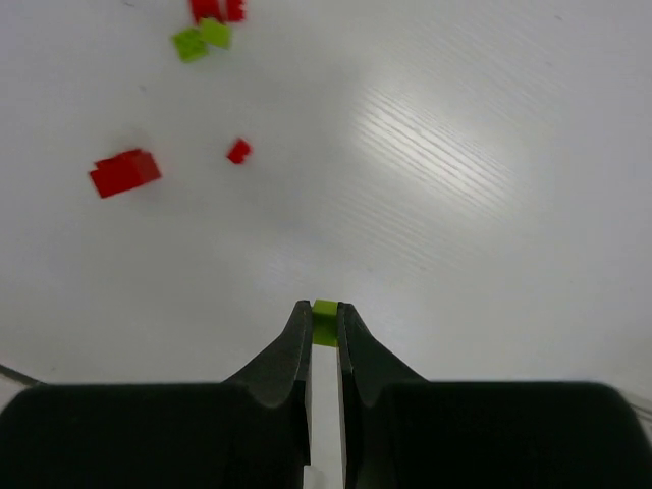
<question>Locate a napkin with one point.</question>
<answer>napkin not found</answer>
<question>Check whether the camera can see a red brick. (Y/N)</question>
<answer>Y</answer>
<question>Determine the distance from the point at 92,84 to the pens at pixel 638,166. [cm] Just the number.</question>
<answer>not in this picture</answer>
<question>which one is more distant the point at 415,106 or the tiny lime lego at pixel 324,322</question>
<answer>point at 415,106</answer>
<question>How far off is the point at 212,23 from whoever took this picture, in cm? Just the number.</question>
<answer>24</answer>
